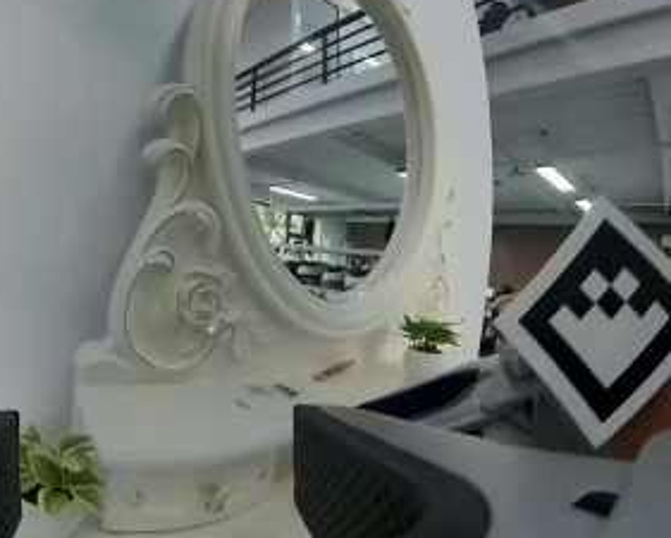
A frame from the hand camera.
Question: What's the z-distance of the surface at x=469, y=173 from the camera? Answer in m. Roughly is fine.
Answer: Approx. 0.92 meters

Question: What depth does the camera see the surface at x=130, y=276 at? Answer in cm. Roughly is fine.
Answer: Approx. 31 centimeters

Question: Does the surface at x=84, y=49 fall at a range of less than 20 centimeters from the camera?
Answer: Nope

